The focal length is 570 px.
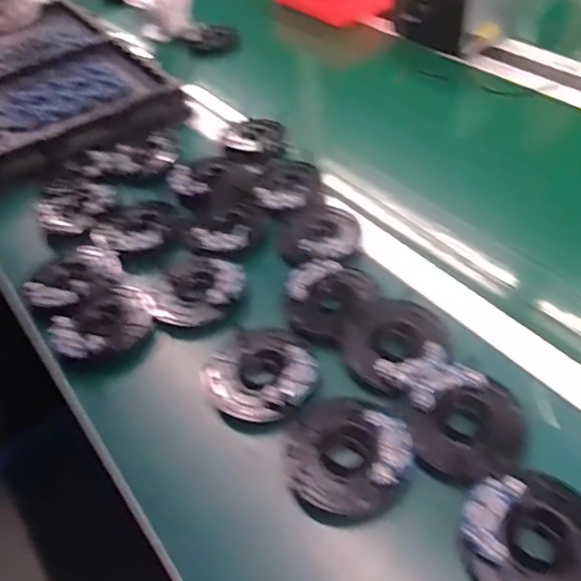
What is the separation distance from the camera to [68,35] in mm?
1082

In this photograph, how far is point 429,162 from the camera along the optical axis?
1024mm

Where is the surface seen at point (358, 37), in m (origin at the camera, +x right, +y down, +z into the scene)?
(0.138, -0.515, 1.165)

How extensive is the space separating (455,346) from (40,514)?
0.941m

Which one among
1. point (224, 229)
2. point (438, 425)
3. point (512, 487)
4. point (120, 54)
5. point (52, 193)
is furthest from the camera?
point (120, 54)

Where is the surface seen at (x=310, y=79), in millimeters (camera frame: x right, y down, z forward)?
(48, -519, 1407)

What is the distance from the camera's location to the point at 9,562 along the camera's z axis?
3.564 ft

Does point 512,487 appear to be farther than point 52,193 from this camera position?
No

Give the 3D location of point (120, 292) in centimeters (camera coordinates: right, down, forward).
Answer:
(-18.7, 0.3, 63.2)

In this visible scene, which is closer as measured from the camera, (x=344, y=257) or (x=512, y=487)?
(x=512, y=487)

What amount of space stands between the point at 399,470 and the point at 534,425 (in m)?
0.126

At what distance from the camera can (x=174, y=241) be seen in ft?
2.232

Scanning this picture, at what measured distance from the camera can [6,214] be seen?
835mm

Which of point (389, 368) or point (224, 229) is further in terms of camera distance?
point (224, 229)

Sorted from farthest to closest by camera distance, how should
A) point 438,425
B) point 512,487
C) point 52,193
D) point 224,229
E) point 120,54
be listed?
point 120,54 → point 52,193 → point 224,229 → point 438,425 → point 512,487

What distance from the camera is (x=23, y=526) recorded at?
44.06 inches

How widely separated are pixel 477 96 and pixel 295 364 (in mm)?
676

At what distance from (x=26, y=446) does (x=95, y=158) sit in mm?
696

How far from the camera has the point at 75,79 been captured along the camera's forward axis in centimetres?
101.1

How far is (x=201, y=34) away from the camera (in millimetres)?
1140

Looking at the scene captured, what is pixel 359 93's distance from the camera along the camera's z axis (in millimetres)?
1114

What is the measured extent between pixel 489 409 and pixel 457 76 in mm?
681

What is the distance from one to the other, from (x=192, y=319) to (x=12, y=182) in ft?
1.299
